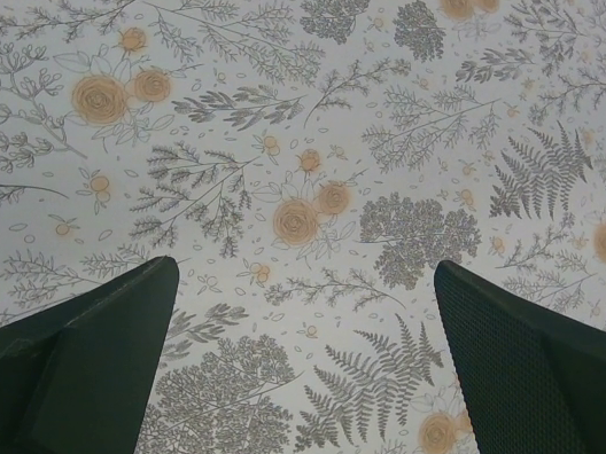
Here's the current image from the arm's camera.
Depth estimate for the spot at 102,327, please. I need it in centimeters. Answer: 9.9cm
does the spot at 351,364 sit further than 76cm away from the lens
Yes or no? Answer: no
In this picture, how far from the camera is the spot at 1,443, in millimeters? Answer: 68mm
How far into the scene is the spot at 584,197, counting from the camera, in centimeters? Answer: 49.1cm
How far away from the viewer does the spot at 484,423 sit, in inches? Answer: 4.2in
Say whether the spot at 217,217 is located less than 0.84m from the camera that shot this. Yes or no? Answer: yes
